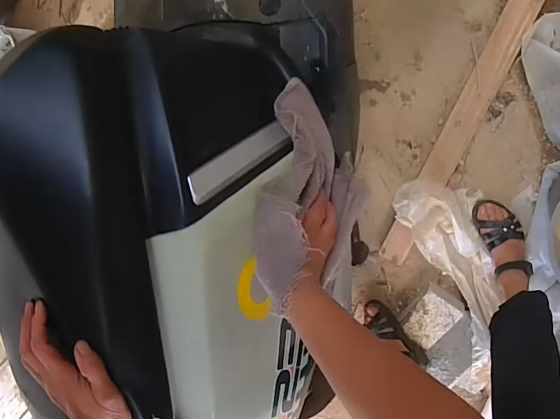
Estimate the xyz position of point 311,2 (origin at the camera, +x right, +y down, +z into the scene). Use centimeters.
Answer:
(2.8, -27.1, 51.0)

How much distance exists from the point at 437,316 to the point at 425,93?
0.525m

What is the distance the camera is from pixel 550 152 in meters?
0.766

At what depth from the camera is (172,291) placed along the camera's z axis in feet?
1.328

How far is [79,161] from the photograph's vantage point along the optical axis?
0.363 metres

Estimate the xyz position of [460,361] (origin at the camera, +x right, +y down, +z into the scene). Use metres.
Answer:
(0.441, 0.371, 0.934)

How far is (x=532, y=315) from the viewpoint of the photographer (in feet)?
2.150

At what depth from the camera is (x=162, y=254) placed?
403 mm

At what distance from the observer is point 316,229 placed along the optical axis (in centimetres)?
48.0

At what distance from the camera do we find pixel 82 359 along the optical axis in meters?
0.345

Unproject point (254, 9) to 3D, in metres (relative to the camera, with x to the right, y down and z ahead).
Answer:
(-0.048, -0.280, 0.549)

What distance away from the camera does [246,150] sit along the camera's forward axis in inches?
18.12

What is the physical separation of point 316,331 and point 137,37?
358 mm

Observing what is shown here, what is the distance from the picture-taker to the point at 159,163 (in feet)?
1.303
